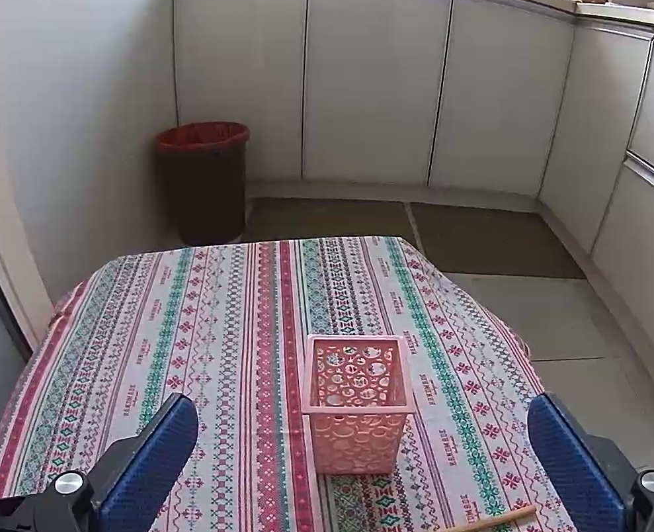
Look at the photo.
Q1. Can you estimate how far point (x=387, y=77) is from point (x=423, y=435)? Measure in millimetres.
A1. 1018

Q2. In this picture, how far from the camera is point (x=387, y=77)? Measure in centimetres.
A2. 108

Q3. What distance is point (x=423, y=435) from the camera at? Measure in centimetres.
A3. 36

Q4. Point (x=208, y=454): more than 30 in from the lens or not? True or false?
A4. false

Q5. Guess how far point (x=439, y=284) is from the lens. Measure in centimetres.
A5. 56

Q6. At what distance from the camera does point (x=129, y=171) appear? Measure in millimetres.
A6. 890

